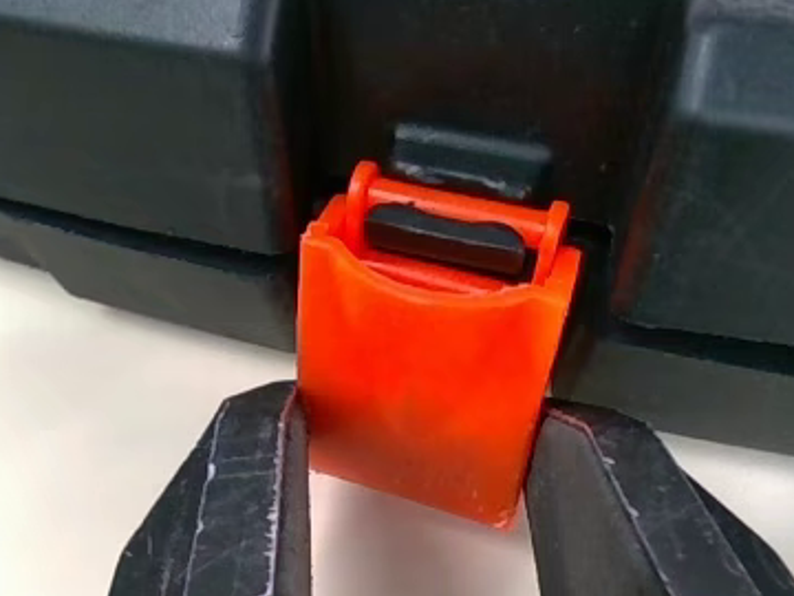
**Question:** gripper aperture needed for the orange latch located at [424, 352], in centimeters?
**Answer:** It's about 2.5 centimeters across.

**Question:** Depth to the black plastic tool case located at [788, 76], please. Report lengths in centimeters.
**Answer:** 7.1 centimeters.

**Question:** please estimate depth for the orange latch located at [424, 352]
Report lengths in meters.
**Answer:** Roughly 0.085 meters from the viewpoint.

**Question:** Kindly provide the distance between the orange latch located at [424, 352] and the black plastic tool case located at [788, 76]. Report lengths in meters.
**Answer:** Close to 0.039 meters.

